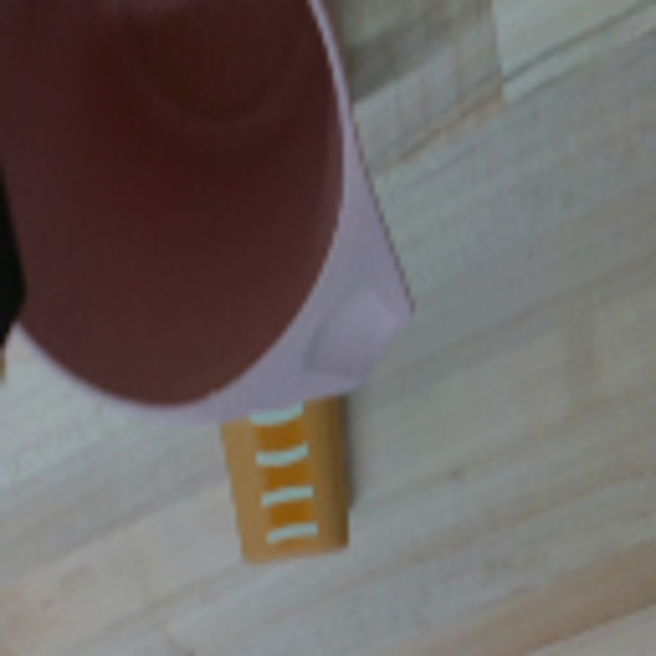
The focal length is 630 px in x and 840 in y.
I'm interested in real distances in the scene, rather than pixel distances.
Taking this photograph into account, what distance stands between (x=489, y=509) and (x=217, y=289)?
174 mm

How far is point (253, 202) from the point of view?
183 mm

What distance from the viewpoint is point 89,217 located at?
160mm

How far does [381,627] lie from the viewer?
0.309m

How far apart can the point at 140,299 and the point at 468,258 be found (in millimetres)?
129

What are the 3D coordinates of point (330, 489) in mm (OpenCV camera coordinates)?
(1, 48, 250)

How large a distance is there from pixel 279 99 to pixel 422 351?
93 millimetres

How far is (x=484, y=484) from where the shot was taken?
0.904 feet

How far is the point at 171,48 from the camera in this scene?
199mm

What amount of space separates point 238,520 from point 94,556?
7.7 centimetres

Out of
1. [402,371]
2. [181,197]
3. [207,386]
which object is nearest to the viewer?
[207,386]

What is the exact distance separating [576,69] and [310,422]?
130 millimetres

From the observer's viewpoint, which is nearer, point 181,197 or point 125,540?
point 181,197

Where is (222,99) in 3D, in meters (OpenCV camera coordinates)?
(-0.035, -0.055, 0.207)

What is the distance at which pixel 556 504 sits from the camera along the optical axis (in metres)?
0.280

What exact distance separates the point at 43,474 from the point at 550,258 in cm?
21.2

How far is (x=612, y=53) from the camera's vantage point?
0.689ft

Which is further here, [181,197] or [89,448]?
[89,448]

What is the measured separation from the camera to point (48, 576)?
0.288 metres

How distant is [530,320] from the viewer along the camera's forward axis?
9.61 inches

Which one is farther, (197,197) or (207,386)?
(197,197)

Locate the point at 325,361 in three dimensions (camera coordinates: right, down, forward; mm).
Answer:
(-1, 6, 146)

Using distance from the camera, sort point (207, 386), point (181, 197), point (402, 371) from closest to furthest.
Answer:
point (207, 386) → point (181, 197) → point (402, 371)
